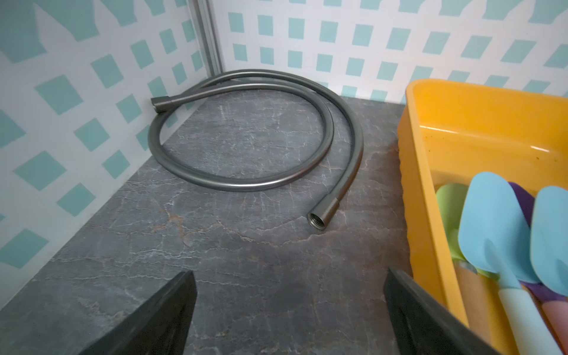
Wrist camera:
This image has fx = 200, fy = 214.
1. Report the point-to-point distance between the blue shovel @ (492, 227) and the coiled grey hose @ (246, 129).
A. 30.5 cm
B. 61.2 cm
C. 122.8 cm
A.
2. Which object lies further away from the lens, the spot at pixel (473, 216) or the coiled grey hose @ (246, 129)?
A. the coiled grey hose @ (246, 129)
B. the spot at pixel (473, 216)
A.
3. Is it the case that the blue shovel @ (492, 227) lies farther from the camera than the storage box @ (479, 129)?
A. No
B. Yes
A.
4. Which one is deeper in the image, the spot at pixel (181, 317) or the spot at pixel (303, 323)?
A. the spot at pixel (303, 323)
B. the spot at pixel (181, 317)
A.
5. Which has the larger depth value, the spot at pixel (173, 116) or the spot at pixel (55, 296)?
A. the spot at pixel (173, 116)
B. the spot at pixel (55, 296)
A.
6. How far is the spot at pixel (68, 163) from me, looking through this camera?
A. 12.9 cm
B. 22.6 cm
C. 7.3 cm
B.
